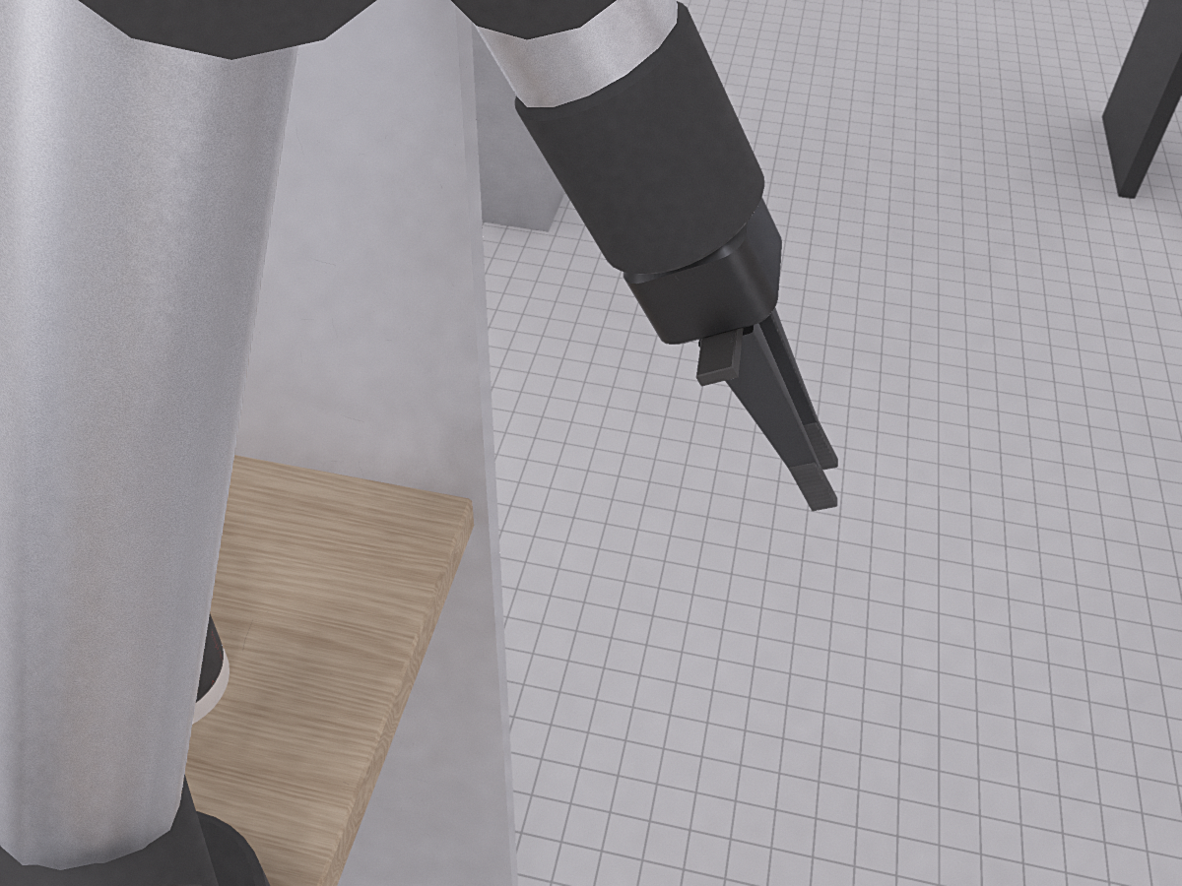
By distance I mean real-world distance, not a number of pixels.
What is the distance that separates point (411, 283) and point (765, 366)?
21.9 cm

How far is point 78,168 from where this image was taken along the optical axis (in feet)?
0.723

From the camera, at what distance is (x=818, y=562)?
5.407 ft

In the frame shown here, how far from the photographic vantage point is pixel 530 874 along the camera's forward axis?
1.311 m

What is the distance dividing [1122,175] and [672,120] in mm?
2326

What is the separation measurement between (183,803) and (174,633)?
0.133 meters

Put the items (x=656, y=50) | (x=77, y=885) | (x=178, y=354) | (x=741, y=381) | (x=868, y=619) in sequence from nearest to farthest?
1. (x=178, y=354)
2. (x=656, y=50)
3. (x=77, y=885)
4. (x=741, y=381)
5. (x=868, y=619)

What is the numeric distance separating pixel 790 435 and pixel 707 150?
5.75 inches

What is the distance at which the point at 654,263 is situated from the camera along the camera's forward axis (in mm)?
388

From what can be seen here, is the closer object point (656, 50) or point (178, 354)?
point (178, 354)

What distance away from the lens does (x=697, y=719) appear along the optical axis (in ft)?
4.793

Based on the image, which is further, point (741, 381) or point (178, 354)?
point (741, 381)

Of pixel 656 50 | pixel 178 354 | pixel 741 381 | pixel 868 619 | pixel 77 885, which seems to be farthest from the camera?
pixel 868 619

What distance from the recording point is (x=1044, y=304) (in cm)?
209.1

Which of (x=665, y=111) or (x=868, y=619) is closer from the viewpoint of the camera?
(x=665, y=111)

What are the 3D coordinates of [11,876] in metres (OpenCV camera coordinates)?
(-0.199, 0.149, 0.375)

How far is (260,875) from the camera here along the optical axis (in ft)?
1.605

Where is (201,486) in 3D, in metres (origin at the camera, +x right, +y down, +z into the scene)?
(-0.103, 0.012, 0.290)

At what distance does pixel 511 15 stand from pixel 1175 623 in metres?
1.590

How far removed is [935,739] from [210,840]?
116.1cm

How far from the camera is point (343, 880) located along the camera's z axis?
122.2cm

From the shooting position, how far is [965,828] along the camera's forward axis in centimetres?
136.6

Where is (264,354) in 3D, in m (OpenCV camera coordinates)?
(-0.189, -0.051, 0.634)
